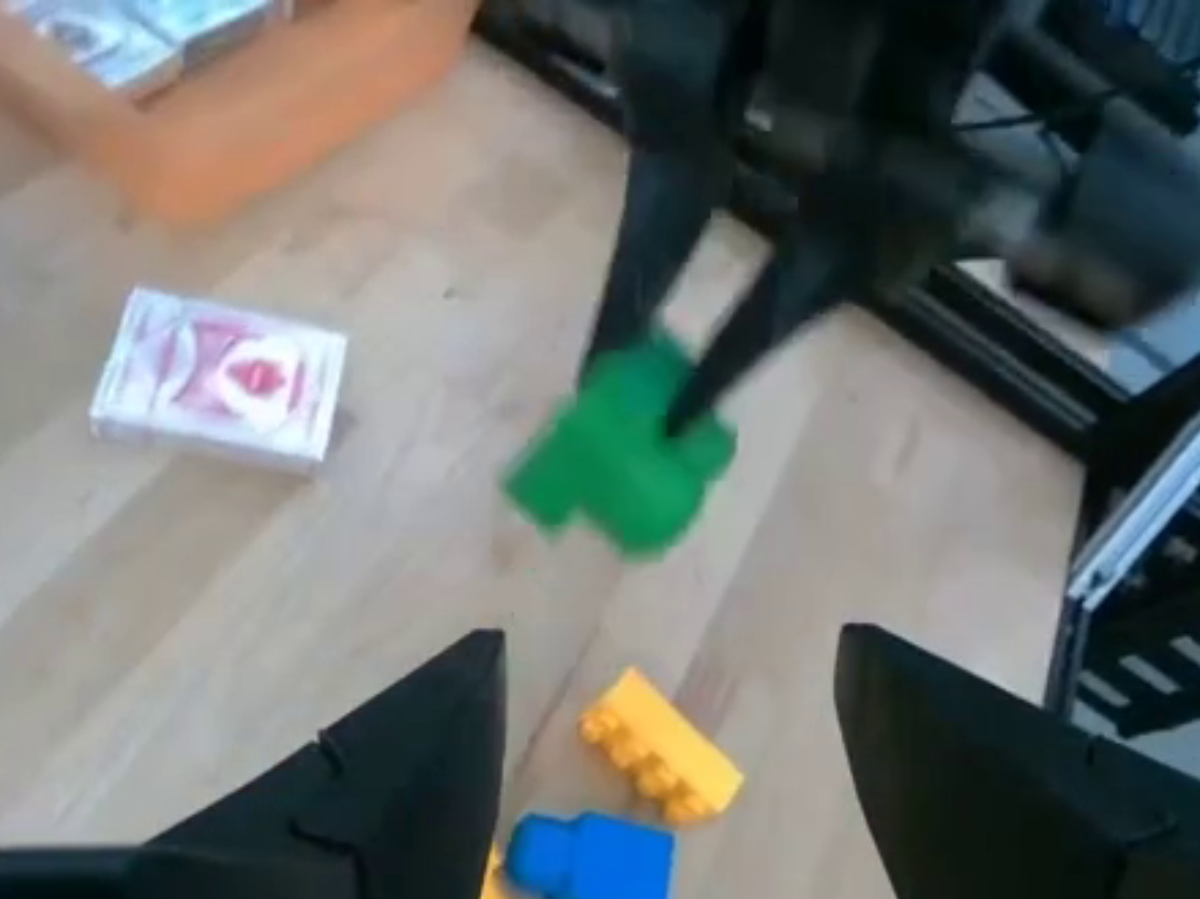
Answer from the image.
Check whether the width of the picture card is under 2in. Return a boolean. False
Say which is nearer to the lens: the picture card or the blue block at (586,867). It's the blue block.
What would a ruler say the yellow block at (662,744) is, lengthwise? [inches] It measures roughly 2.6in.
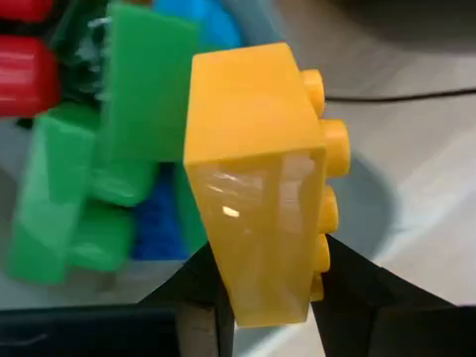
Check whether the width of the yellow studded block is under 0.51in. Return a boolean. False
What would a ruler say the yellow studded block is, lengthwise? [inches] It measures roughly 2.8in.
